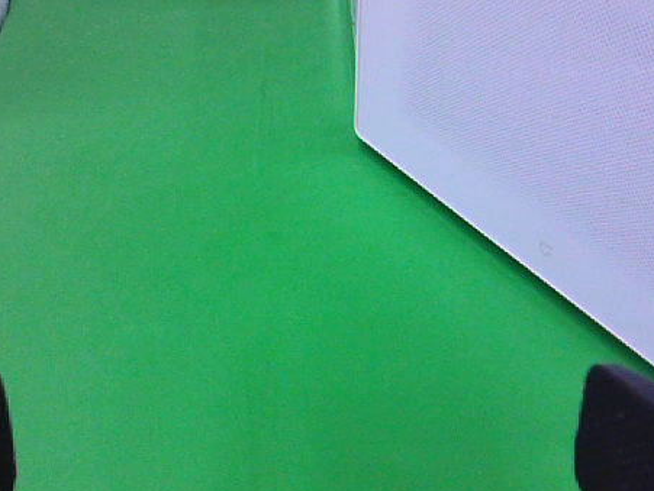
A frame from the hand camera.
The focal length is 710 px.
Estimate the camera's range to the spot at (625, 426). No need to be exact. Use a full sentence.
Along the camera's viewing axis, the spot at (625, 426) is 4 inches out.
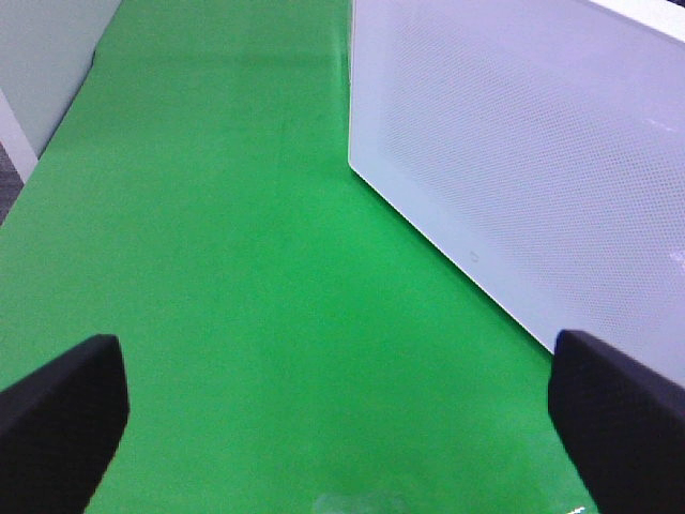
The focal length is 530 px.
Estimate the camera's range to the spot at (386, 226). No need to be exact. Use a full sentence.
Along the camera's viewing axis, the spot at (386, 226) is 19 inches out.
